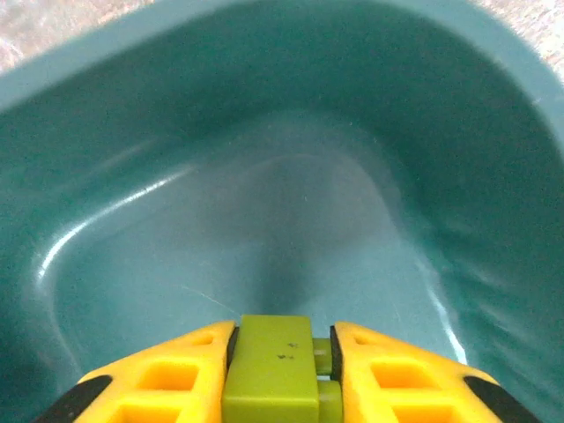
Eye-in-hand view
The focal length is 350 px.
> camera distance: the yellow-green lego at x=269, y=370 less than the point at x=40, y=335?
yes
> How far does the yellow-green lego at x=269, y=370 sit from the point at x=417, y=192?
6.6cm
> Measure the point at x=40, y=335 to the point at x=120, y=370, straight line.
7.7cm
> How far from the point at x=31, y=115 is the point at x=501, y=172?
8.8cm
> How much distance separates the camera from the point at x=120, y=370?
6.5cm
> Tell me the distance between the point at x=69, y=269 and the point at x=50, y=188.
4.2cm
